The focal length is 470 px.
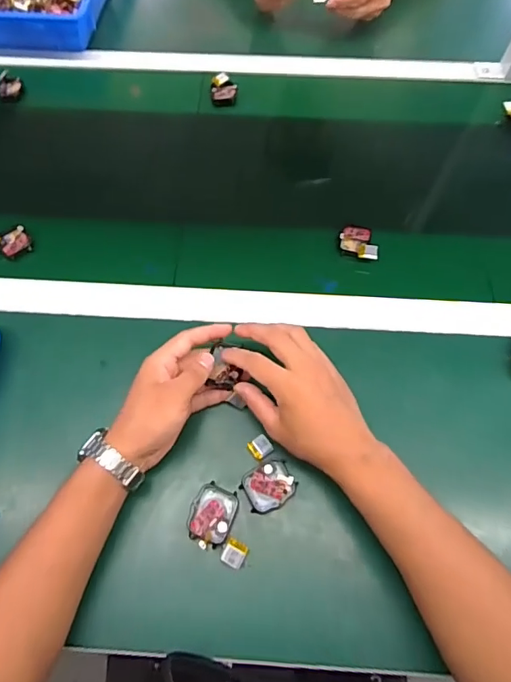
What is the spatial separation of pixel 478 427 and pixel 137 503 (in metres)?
0.34

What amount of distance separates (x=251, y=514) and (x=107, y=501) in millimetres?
128

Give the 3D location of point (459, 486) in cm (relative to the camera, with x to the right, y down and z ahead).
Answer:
(19.8, 13.9, 48.3)

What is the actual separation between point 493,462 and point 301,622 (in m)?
0.23

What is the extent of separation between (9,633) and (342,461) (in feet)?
0.89

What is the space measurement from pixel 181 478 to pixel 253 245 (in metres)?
0.29

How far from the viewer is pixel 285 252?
585 millimetres

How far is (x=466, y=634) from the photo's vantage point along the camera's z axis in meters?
0.35

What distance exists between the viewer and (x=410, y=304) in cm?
54.8

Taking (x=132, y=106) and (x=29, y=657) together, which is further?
(x=132, y=106)

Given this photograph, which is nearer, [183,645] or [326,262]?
[183,645]

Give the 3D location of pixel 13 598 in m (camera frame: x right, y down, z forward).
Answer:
(-0.174, 0.182, 0.350)

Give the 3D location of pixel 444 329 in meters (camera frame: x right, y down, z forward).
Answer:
(0.203, -0.014, 0.515)

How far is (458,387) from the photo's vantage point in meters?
0.51

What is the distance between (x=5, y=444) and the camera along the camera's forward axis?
1.494ft

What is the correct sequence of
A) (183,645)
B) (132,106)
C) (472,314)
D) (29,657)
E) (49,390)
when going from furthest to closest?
(132,106) > (472,314) > (49,390) > (183,645) > (29,657)

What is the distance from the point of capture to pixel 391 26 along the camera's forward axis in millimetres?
786

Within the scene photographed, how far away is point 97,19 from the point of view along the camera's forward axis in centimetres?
71.2

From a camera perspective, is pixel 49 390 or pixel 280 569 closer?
pixel 280 569

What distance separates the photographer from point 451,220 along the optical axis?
859 mm

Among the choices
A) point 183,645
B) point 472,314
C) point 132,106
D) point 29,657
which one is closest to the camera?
point 29,657

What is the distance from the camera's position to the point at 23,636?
0.35m

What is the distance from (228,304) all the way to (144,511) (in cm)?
23.7
